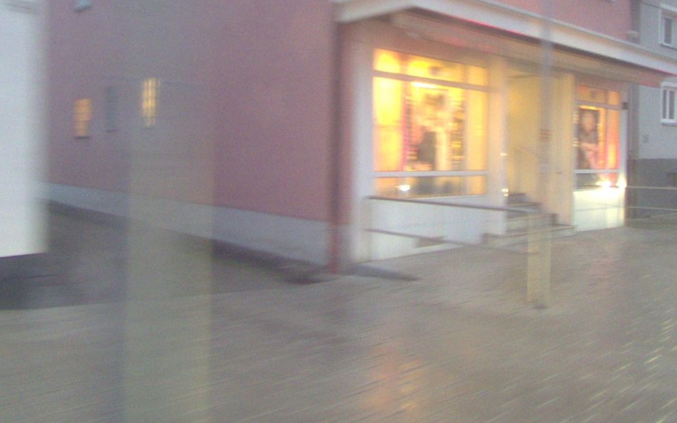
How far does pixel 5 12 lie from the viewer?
4824mm

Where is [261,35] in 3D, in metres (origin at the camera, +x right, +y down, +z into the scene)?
(-1.24, -2.72, 9.58)

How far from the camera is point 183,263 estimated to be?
27.4 ft

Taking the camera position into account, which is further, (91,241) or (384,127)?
(91,241)

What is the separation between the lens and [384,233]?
8.55 meters

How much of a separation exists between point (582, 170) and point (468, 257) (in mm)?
4889

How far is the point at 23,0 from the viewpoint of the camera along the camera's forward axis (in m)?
4.90

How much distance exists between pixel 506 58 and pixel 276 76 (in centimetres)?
375

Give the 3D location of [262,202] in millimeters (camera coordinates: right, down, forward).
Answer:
(-1225, -134, 9762)

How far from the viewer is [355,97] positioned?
8.13m

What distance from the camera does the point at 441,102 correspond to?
9406 mm

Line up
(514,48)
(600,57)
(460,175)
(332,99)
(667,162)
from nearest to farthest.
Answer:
(332,99), (514,48), (460,175), (600,57), (667,162)

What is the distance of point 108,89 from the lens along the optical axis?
14047 mm

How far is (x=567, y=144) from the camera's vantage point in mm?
11940

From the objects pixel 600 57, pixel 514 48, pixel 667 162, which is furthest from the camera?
pixel 667 162

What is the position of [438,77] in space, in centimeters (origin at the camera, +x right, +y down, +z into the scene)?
(150, -195, 923)

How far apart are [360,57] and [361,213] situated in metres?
2.02

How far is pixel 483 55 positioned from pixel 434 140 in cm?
178

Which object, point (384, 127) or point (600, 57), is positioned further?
point (600, 57)

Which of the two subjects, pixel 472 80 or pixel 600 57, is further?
pixel 600 57

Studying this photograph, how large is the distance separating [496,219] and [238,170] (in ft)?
14.3

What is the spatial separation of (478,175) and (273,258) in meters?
3.71

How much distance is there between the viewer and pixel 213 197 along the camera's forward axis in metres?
10.8
